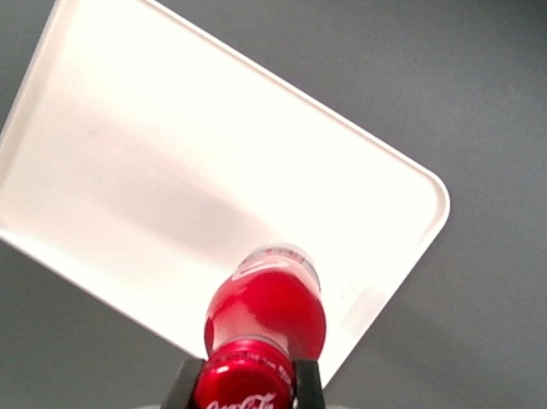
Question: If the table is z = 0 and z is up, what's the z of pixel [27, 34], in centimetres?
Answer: 0.0 cm

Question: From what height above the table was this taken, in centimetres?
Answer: 40.3 cm

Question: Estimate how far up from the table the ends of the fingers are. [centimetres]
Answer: 26.9 cm

